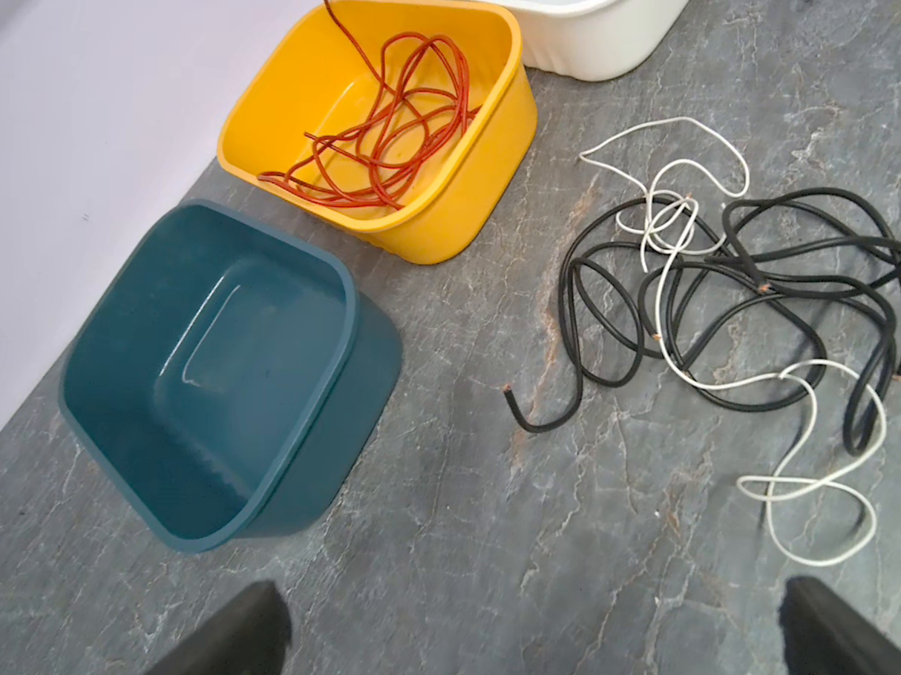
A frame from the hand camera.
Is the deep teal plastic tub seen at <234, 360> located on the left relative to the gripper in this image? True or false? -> True
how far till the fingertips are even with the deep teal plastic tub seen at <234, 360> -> Looks like 0.276 meters.
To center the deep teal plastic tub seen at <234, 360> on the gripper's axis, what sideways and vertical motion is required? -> Shift 0.218 meters to the left and 0.107 meters down.
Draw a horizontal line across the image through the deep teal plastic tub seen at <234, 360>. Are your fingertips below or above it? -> The fingertips appear below the deep teal plastic tub seen at <234, 360> in the image.
